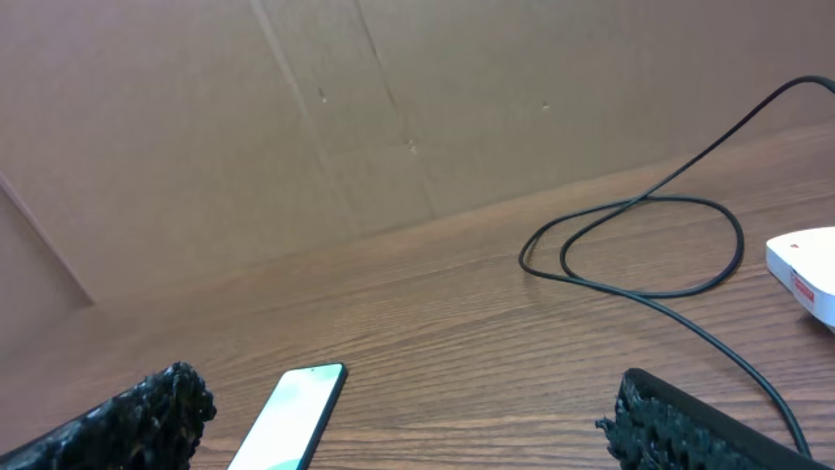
Query: Next target the phone: what gripper-frame move gets the fingertips there? No need to be exact.
Result: Left by 4 in; down by 9 in; forward by 7 in.
Query: Should the end effector go left or right so it's aligned with the white adapter?
Result: Right.
Query: Along the approach direction, how far is the white adapter past the fingertips? No need to be exact.
Result: 8 in.
